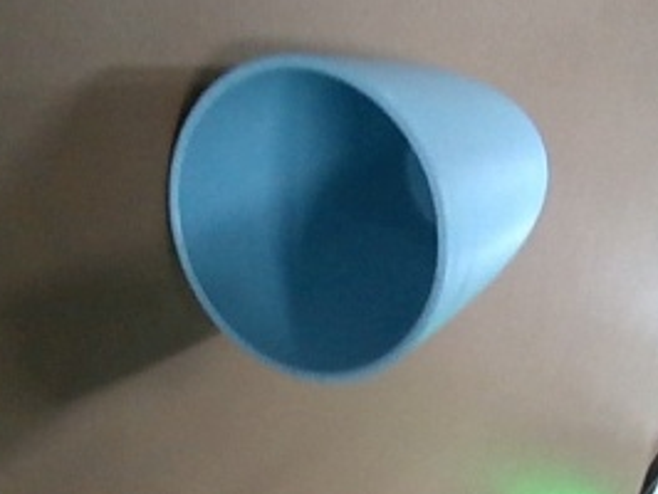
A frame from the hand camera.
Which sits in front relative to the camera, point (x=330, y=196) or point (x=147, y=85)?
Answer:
Point (x=147, y=85).
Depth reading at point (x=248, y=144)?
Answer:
0.265 meters.
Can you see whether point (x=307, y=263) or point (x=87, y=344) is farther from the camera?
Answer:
Point (x=307, y=263).
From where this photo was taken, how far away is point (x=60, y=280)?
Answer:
0.229 meters.
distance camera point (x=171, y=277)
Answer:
0.258 meters.
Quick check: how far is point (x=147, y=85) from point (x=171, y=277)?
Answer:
0.052 meters.
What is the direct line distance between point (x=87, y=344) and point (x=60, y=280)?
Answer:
0.020 meters.
